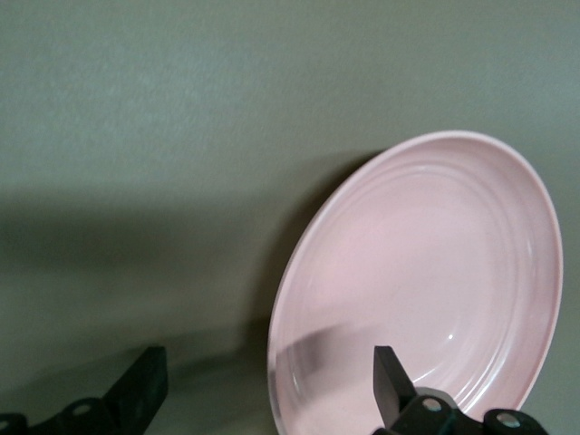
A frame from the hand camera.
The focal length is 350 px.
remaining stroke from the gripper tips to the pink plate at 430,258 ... 1.6 in.
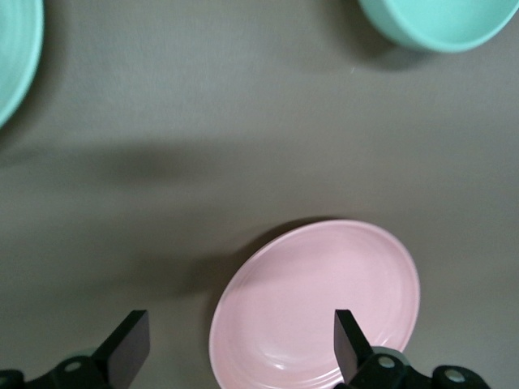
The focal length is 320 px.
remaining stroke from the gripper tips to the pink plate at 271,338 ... 4.5 in.
